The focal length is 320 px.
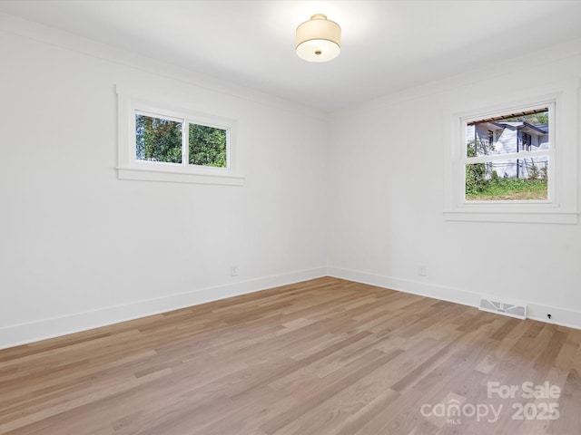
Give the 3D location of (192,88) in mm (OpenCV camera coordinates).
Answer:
(-1106, -1453, 3578)

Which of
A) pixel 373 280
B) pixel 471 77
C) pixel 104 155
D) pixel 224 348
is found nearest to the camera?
pixel 224 348

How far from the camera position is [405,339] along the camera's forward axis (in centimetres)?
263

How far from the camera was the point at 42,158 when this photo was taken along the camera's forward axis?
2693 millimetres

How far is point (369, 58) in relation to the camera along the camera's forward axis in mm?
3232

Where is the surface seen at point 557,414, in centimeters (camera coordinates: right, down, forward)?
(140, 104, 167)

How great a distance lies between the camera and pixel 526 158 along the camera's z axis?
129 inches

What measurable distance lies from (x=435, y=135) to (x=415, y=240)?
4.34ft

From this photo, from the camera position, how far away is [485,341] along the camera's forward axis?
2.60m

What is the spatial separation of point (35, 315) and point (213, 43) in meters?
2.83

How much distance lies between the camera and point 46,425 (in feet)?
5.26

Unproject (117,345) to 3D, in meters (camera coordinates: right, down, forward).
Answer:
(-1.38, 1.02, 2.54)

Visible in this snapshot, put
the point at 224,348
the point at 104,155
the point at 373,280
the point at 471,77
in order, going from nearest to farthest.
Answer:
the point at 224,348, the point at 104,155, the point at 471,77, the point at 373,280

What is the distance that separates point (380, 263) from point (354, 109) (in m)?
2.29

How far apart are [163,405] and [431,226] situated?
3.39 meters

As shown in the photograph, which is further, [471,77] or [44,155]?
[471,77]

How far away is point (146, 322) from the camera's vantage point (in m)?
3.06

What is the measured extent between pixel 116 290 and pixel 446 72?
13.7 ft

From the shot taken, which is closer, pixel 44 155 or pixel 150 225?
pixel 44 155

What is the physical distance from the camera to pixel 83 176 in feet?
9.46

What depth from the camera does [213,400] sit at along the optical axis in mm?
1808

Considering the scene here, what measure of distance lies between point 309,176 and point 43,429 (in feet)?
13.2

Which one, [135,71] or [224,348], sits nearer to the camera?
[224,348]
